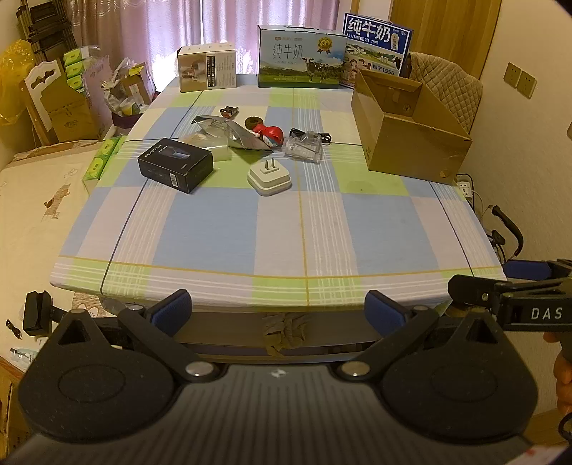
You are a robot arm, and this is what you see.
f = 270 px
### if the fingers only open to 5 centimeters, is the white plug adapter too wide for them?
yes

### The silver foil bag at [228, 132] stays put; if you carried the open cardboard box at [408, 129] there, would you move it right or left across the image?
left

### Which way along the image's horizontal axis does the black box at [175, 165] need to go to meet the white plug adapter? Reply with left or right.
right

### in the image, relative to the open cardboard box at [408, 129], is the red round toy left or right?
left

